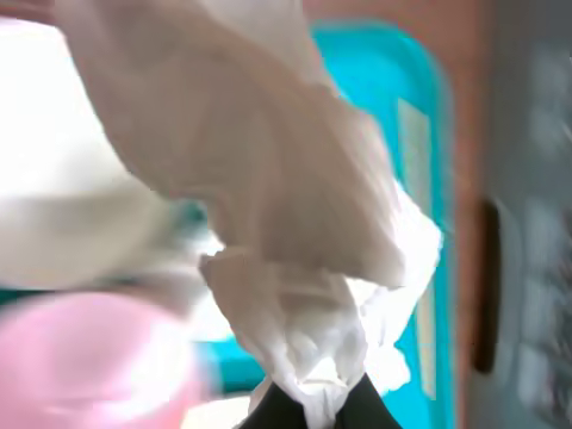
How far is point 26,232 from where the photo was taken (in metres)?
0.206

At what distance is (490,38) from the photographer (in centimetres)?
27.4

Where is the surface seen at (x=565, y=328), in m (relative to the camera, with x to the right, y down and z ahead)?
(0.190, 0.078, 0.244)

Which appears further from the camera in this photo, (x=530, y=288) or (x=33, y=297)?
(x=530, y=288)

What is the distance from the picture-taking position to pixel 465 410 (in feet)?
1.120

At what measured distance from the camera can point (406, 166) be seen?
0.913 ft

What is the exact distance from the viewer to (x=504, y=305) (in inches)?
11.29

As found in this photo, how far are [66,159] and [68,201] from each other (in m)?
0.023

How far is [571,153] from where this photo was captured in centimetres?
22.5

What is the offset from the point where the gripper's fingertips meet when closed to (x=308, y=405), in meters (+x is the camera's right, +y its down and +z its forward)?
(-0.005, -0.003, -0.033)

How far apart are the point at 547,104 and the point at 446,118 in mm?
67

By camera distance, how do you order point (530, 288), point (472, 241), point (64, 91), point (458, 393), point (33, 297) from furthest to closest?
point (458, 393)
point (472, 241)
point (530, 288)
point (33, 297)
point (64, 91)

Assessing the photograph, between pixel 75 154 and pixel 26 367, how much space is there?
0.129m

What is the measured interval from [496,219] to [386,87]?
0.449 ft

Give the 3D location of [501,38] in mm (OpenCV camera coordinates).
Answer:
(156, -128, 266)

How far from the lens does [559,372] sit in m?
0.252

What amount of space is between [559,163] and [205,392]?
28.3 cm

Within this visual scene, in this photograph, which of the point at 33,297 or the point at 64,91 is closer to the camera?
the point at 64,91

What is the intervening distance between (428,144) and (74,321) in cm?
25.9

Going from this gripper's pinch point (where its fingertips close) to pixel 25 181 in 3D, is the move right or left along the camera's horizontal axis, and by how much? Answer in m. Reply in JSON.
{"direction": "left", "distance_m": 0.137}

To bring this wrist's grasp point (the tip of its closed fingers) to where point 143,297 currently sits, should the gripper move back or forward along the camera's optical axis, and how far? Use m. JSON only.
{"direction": "forward", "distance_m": 0.150}

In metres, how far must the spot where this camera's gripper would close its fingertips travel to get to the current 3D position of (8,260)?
0.176

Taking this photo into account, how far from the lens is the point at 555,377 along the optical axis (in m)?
0.255

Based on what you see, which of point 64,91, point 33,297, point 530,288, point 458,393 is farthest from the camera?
point 458,393

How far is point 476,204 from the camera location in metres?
0.302

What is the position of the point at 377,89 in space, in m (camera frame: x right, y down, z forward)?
(0.063, -0.086, 0.263)
